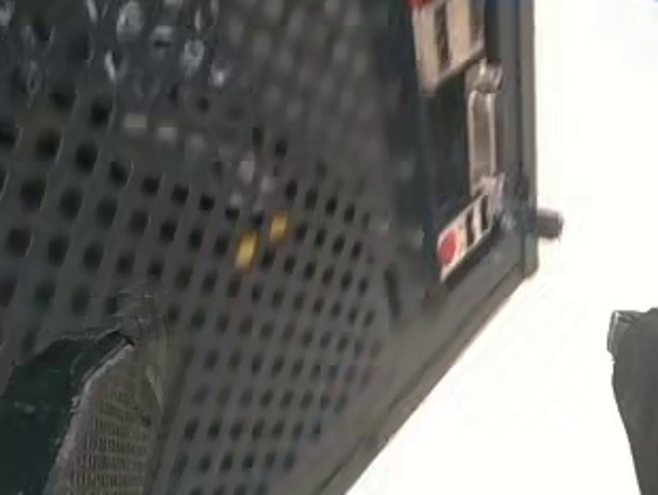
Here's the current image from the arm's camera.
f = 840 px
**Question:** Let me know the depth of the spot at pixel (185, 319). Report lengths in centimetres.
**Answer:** Looks like 15.3 centimetres.

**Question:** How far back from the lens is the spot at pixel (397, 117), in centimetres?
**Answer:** I'd estimate 19.1 centimetres.

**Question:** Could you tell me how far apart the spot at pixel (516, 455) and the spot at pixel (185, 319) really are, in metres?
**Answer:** It's about 0.112 metres.

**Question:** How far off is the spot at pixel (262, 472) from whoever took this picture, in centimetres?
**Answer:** Maybe 18.4 centimetres.

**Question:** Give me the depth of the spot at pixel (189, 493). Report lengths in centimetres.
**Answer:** The spot at pixel (189, 493) sits about 16.5 centimetres away.

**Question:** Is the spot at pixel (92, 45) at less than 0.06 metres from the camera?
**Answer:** nope

